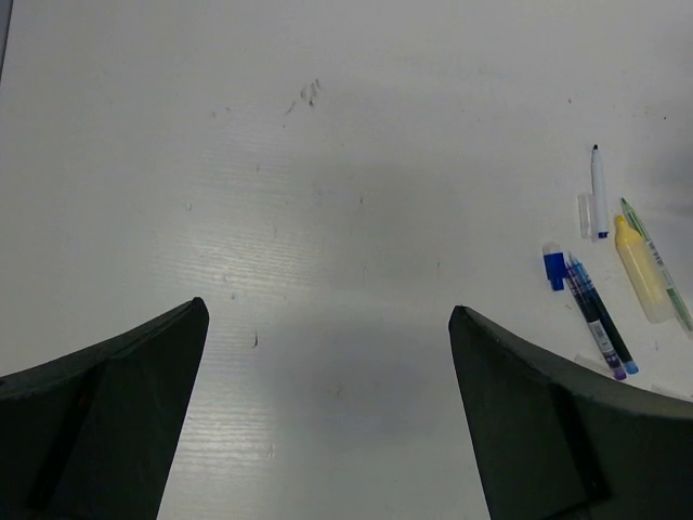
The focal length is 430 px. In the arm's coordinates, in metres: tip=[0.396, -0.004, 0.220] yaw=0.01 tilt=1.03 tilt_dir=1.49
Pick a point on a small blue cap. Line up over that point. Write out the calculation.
Small blue cap: at (554, 262)
Spot straight below the gripper: (303, 318)
Error right in the image ≈ 0.224 m
Error up in the image ≈ 0.051 m
Image right, in the arm's axes = (cos(yaw), sin(yaw)) = (cos(0.01), sin(0.01)) = (1.000, 0.010)
Image up, in the arm's axes = (-sin(yaw), cos(yaw)) = (-0.010, 1.000)
Move = error right * image right + error up * image up = 0.224 * (1.000, 0.010) + 0.051 * (-0.010, 1.000) = (0.223, 0.053) m
Target = tip + move = (0.396, -0.004) + (0.223, 0.053) = (0.619, 0.049) m
Distance to move = sqrt(0.223^2 + 0.053^2) = 0.229 m
Lined up to begin with (within 0.02 m)? 0.229 >= 0.02, so no
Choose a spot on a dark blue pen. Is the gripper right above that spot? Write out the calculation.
Dark blue pen: at (586, 286)
Spot straight below the gripper: (303, 318)
Error right in the image ≈ 0.253 m
Error up in the image ≈ 0.029 m
Image right, in the arm's axes = (cos(yaw), sin(yaw)) = (cos(0.01), sin(0.01)) = (1.000, 0.010)
Image up, in the arm's axes = (-sin(yaw), cos(yaw)) = (-0.010, 1.000)
Move = error right * image right + error up * image up = 0.253 * (1.000, 0.010) + 0.029 * (-0.010, 1.000) = (0.253, 0.032) m
Target = tip + move = (0.396, -0.004) + (0.253, 0.032) = (0.649, 0.028) m
Distance to move = sqrt(0.253^2 + 0.032^2) = 0.255 m
Lined up (within 0.02 m)? 0.255 >= 0.02, so no
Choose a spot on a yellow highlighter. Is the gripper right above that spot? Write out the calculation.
Yellow highlighter: at (645, 276)
Spot straight below the gripper: (303, 318)
Error right in the image ≈ 0.315 m
Error up in the image ≈ 0.040 m
Image right, in the arm's axes = (cos(yaw), sin(yaw)) = (cos(0.01), sin(0.01)) = (1.000, 0.010)
Image up, in the arm's axes = (-sin(yaw), cos(yaw)) = (-0.010, 1.000)
Move = error right * image right + error up * image up = 0.315 * (1.000, 0.010) + 0.040 * (-0.010, 1.000) = (0.315, 0.043) m
Target = tip + move = (0.396, -0.004) + (0.315, 0.043) = (0.711, 0.039) m
Distance to move = sqrt(0.315^2 + 0.043^2) = 0.318 m
Lined up (within 0.02 m)? 0.318 >= 0.02, so no
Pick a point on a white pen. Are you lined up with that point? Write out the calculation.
White pen: at (598, 168)
Spot straight below the gripper: (303, 318)
Error right in the image ≈ 0.272 m
Error up in the image ≈ 0.141 m
Image right, in the arm's axes = (cos(yaw), sin(yaw)) = (cos(0.01), sin(0.01)) = (1.000, 0.010)
Image up, in the arm's axes = (-sin(yaw), cos(yaw)) = (-0.010, 1.000)
Move = error right * image right + error up * image up = 0.272 * (1.000, 0.010) + 0.141 * (-0.010, 1.000) = (0.271, 0.144) m
Target = tip + move = (0.396, -0.004) + (0.271, 0.144) = (0.667, 0.140) m
Distance to move = sqrt(0.271^2 + 0.144^2) = 0.307 m
Lined up (within 0.02 m)? 0.307 >= 0.02, so no
